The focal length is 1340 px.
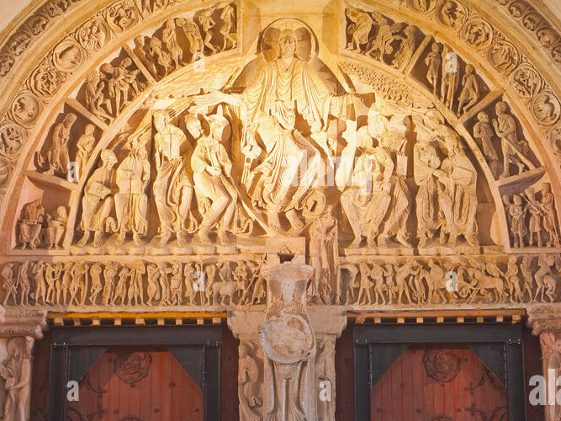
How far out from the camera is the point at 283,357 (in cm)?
1075

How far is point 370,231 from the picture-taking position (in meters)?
11.3

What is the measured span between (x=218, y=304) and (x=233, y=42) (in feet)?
7.60

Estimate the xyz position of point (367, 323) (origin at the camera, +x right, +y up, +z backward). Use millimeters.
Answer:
(724, -945, -11207)

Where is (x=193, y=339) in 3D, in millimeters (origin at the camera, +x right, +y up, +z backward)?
(-722, -1077, -11241)

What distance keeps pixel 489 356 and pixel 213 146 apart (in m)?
2.93

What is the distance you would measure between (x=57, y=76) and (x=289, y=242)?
7.94ft

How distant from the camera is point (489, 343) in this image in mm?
11141

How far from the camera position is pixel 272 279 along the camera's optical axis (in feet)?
35.8

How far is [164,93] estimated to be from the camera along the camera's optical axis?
1168 cm

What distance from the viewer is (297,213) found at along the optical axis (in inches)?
448

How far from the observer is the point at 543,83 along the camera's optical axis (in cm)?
1123

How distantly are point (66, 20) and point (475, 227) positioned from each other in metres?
3.88

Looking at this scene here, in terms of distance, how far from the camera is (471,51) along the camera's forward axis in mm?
11484

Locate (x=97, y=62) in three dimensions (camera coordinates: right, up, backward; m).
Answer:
(-1.57, 1.26, -11.57)

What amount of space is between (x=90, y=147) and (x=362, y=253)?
2.48m

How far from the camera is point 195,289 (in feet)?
36.6

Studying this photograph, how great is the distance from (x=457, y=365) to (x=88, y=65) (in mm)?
4034
